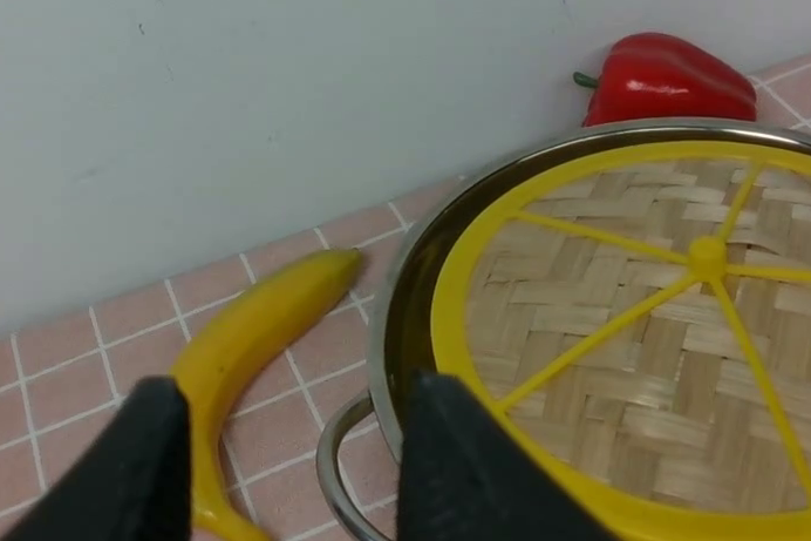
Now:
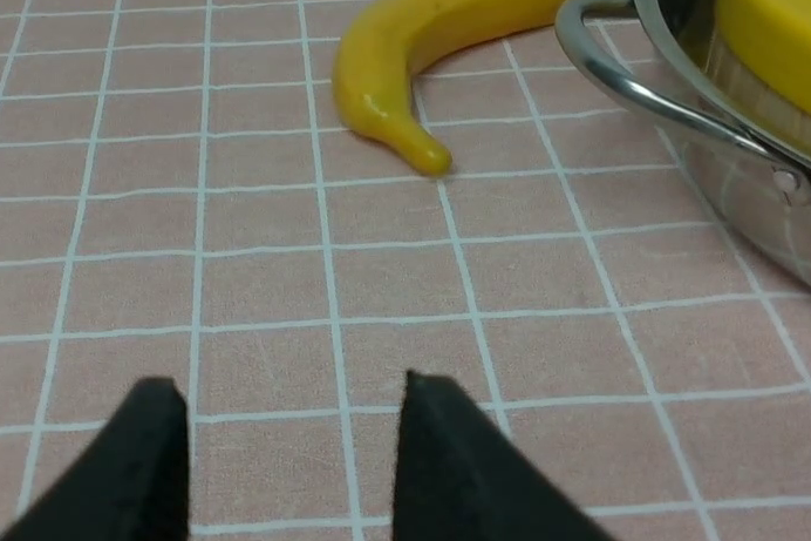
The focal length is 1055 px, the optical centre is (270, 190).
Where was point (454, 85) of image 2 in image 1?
[256, 420]
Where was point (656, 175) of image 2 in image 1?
hidden
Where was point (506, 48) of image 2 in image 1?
[290, 360]
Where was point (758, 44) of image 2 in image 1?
hidden
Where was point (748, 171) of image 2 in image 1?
out of view
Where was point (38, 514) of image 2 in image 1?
on the gripper
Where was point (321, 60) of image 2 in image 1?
hidden
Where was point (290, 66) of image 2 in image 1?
hidden
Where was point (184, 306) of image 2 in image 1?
out of view
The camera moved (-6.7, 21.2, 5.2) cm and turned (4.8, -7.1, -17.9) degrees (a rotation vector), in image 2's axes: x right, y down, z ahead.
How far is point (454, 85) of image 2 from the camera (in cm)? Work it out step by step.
In image 1: (256, 420)
Lens distortion: small
Without the rotation = (256, 420) rotated by (-4.8, 7.1, 17.9) degrees = (300, 518)
Disparity in y = 518 − 85 = 433 px
Pixels from centre = 518 − 190 = 328 px
Depth = (focal length × move down − pixels from centre × move ahead) / disparity = (1055 × 21.2 − 328 × 5.2) / 433 = (22366 − 1705.6) / 433 = 20660.4 / 433 = 47.7 cm
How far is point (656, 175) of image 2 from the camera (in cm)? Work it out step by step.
In image 1: hidden, so can't triangulate
Depth ≈ 41.6 cm
